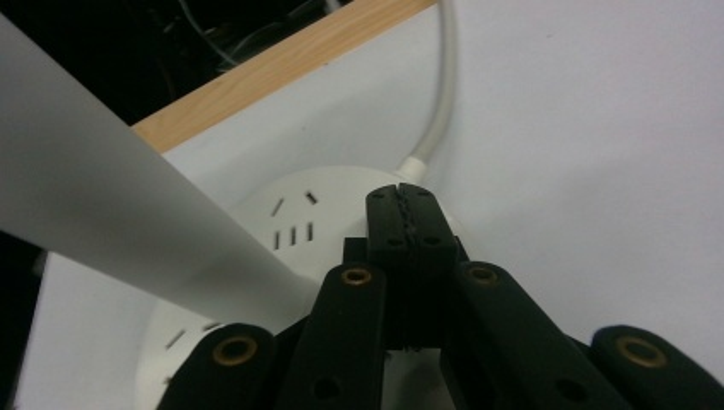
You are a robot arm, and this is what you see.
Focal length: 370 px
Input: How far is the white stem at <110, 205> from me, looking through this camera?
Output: around 0.057 m
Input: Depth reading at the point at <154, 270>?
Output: around 0.069 m
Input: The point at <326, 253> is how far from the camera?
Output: around 0.106 m
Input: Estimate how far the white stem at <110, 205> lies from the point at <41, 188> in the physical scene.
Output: around 0.009 m
